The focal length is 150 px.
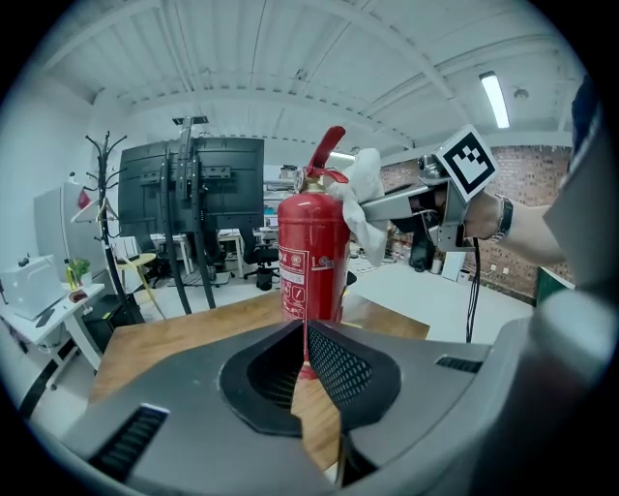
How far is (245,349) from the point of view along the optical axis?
64 mm

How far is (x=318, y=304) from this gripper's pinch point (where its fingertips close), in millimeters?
122

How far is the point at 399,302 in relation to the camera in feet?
5.247

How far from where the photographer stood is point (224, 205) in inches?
36.90

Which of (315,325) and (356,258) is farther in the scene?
(356,258)

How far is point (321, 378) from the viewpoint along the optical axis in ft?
0.262

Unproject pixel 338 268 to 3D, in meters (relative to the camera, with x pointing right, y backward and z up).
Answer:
(0.053, -0.219, -0.039)

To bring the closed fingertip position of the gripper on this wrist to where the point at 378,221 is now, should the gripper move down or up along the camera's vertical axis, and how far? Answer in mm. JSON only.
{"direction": "up", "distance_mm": 86}

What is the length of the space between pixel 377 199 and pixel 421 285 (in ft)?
8.581

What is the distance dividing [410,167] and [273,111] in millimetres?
3181

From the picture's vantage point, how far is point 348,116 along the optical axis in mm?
1973

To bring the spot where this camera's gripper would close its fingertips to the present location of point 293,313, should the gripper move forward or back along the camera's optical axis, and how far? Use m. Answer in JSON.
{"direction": "forward", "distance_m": 0.128}

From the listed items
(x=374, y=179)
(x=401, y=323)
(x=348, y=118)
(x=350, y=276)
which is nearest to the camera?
(x=374, y=179)

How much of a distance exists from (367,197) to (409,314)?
183.5cm

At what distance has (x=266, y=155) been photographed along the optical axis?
126.81 inches

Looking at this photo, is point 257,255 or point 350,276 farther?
point 257,255

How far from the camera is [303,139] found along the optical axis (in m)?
3.099

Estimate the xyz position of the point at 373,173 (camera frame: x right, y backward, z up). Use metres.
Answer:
(0.100, -0.188, 0.101)

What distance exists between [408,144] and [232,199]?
3.864 metres

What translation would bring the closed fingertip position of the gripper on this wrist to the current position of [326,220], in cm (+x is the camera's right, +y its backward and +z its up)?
(2.2, -8.6, 8.5)

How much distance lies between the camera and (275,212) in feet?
11.094

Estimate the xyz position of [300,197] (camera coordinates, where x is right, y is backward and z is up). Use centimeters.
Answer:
(-0.6, -20.9, 6.8)

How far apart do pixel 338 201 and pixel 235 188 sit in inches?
38.19

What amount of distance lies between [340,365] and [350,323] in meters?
0.458

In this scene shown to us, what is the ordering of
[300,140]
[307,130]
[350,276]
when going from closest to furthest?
[350,276]
[307,130]
[300,140]

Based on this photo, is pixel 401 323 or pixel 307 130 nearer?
pixel 401 323

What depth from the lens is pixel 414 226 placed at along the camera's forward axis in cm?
20.3
